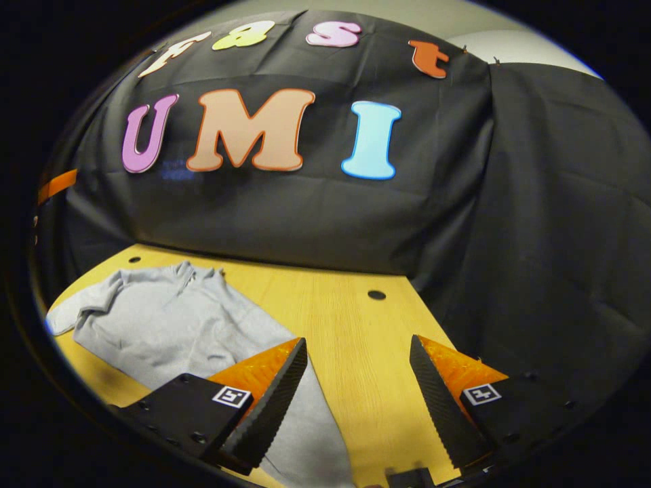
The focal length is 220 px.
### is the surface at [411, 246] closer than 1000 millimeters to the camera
Yes

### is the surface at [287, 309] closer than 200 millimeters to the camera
No

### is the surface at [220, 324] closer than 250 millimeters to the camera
No

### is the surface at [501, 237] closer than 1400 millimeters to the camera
Yes

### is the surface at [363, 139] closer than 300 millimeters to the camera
No

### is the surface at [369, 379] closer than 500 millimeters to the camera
Yes

